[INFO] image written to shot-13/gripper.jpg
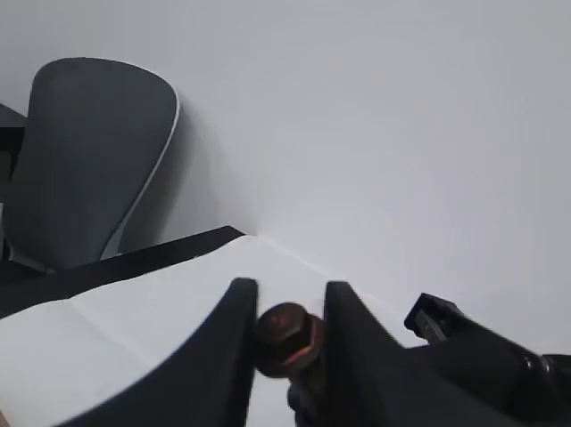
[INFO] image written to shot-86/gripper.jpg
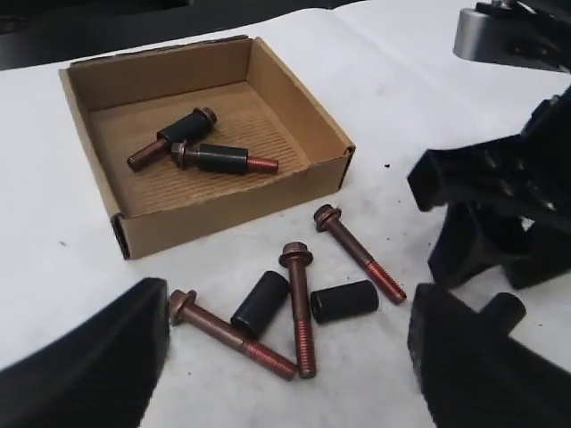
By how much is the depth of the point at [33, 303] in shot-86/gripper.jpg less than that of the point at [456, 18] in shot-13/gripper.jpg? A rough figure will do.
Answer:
37 centimeters
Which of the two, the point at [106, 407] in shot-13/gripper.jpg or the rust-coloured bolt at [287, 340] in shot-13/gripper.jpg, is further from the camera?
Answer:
the rust-coloured bolt at [287, 340] in shot-13/gripper.jpg
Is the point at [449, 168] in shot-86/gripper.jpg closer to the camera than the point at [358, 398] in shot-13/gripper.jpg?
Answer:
no
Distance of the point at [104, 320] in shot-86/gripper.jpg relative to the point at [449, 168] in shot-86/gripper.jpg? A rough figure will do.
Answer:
15 centimeters
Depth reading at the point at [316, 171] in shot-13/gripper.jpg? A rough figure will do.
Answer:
76 centimeters
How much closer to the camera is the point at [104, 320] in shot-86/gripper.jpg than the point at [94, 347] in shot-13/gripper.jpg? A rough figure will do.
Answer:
41 centimeters
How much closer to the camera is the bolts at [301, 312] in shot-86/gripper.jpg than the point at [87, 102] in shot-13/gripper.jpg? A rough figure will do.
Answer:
74 centimeters
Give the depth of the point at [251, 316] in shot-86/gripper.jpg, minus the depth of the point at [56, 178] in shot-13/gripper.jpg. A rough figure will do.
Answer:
-77 centimeters
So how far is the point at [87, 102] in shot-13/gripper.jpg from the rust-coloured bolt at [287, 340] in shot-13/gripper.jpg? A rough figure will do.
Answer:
100 centimeters
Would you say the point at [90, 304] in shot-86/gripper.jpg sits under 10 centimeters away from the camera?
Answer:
no
